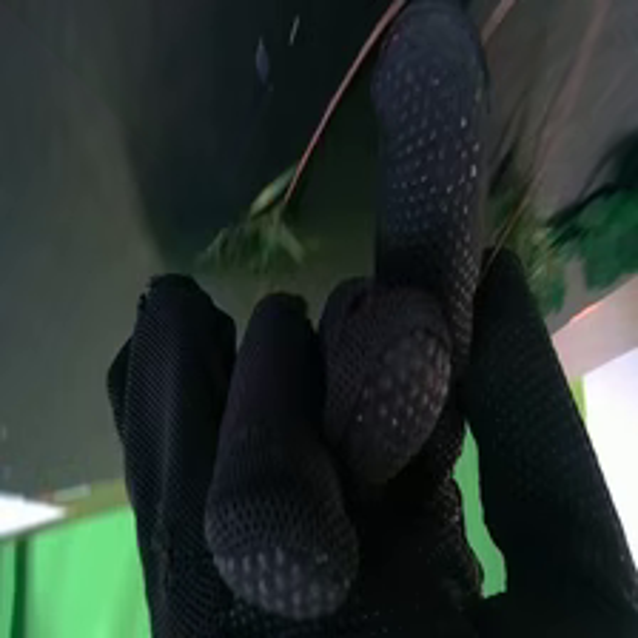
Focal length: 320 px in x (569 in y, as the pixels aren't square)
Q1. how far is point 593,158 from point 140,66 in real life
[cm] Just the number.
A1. 14.1

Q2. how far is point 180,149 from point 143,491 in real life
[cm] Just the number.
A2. 4.7

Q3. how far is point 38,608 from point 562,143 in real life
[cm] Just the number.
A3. 148.8

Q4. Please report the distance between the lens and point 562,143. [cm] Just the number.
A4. 10.4

